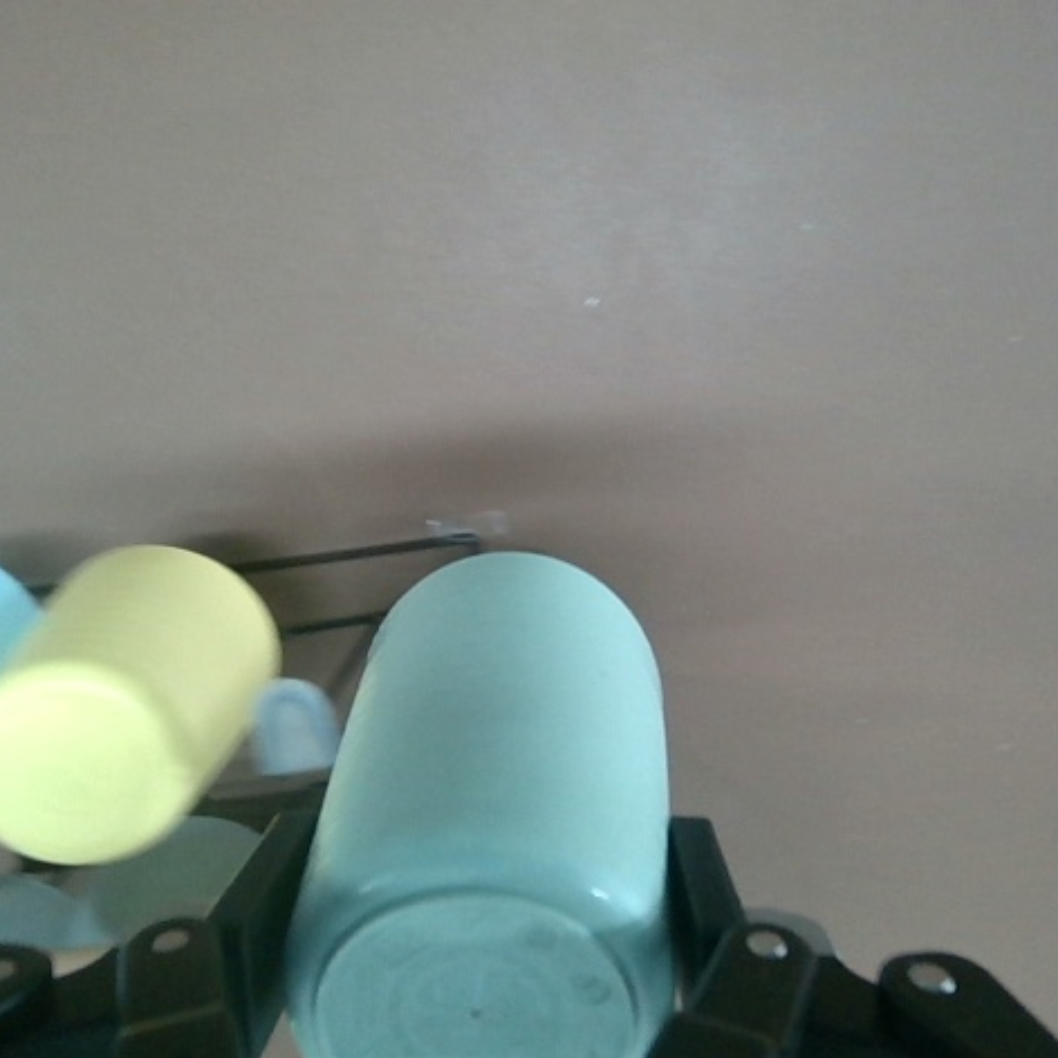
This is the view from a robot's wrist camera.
Q: Length of the straight line joining the light blue cup at (478,931) and the yellow cup at (110,722)? No need to be exact. Tell me briefly.
A: Close to 148mm.
Q: Guess the length of the yellow cup at (110,722). No need to be exact. Tell me briefly.
A: Best guess, 100mm.
Q: From this photo, how wide is the yellow cup at (110,722)? No need to be exact. Tell me briefly.
A: I'd put it at 64mm.
